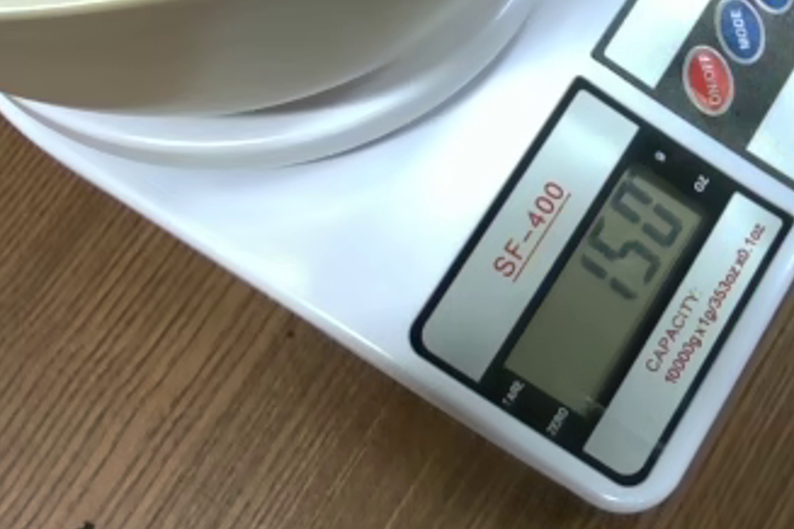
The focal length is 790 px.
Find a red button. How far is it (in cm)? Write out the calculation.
Pixel: (707, 74)
Edge pixels: (710, 47), (710, 115)
Size in the image = 115 − 47 = 68 px
Actual size ≈ 1.5 cm
Depth = focal length × actual size ÷ size in the image = 790 × 1.5 ÷ 68 = 17.4 cm
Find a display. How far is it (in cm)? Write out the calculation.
Pixel: (581, 326)
Edge pixels: (547, 391), (669, 193)
Size in the image = √((669 − 547)² + (391 − 193)²) = 233 px
Actual size ≈ 4.9 cm
Depth = focal length × actual size ÷ size in the image = 790 × 4.9 ÷ 233 = 16.6 cm
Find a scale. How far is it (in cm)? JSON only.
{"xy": [545, 241], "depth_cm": 16.2}
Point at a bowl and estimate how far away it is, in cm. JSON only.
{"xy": [236, 35], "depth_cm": 9.6}
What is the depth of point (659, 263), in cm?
16.4
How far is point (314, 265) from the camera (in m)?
0.159
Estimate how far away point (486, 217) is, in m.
0.162
